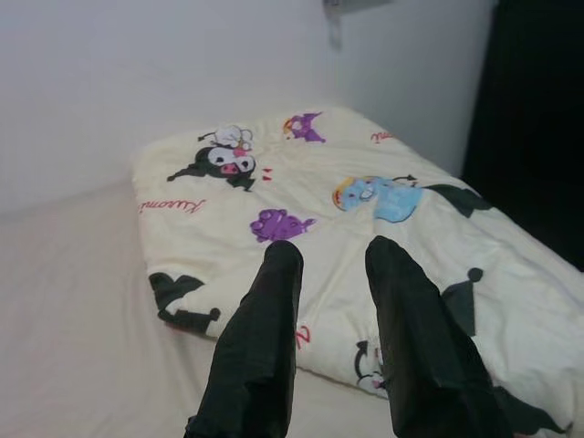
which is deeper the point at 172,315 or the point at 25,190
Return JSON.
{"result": "point at 25,190"}
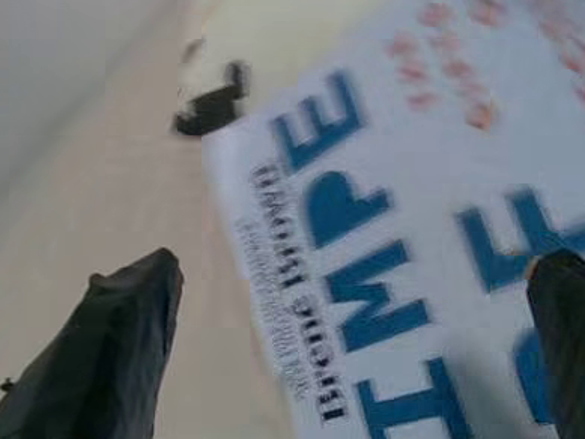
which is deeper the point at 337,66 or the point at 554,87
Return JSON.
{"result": "point at 337,66"}
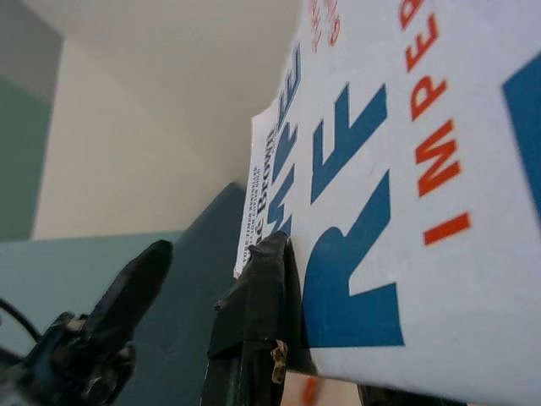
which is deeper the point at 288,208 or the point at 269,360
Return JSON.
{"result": "point at 288,208"}
